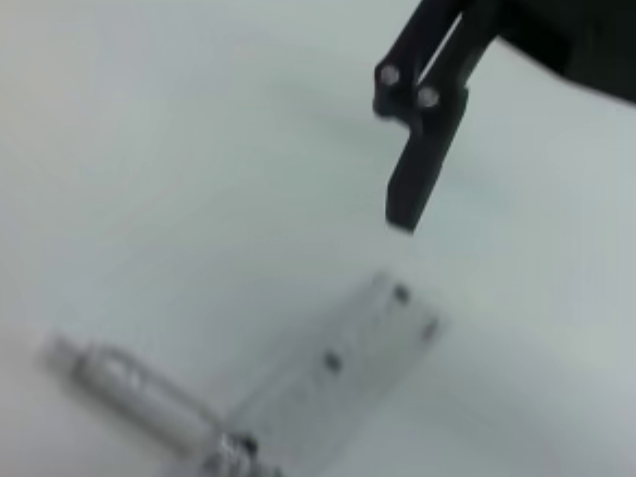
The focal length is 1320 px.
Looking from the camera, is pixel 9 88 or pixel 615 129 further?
pixel 615 129

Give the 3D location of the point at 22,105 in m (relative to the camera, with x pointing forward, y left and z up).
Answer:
(0.438, 0.099, 0.045)

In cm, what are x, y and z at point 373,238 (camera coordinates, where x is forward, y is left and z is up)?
(47.2, -2.0, 0.0)

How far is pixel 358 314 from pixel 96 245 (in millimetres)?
91

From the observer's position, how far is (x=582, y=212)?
0.532m

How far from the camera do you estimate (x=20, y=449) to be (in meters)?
0.362

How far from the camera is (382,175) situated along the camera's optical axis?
49.5 centimetres

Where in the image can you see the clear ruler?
(299, 423)

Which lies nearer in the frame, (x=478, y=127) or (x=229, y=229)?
(x=229, y=229)

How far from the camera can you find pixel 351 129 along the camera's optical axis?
0.503m

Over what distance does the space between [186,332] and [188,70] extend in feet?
0.382

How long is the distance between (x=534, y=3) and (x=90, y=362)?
0.161 metres

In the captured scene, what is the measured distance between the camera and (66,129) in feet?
1.443

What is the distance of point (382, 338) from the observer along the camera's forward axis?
44.5 centimetres

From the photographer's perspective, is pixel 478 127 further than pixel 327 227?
Yes

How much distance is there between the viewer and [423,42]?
323 millimetres

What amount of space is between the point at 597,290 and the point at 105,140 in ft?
0.635

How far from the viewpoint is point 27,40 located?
1.500ft
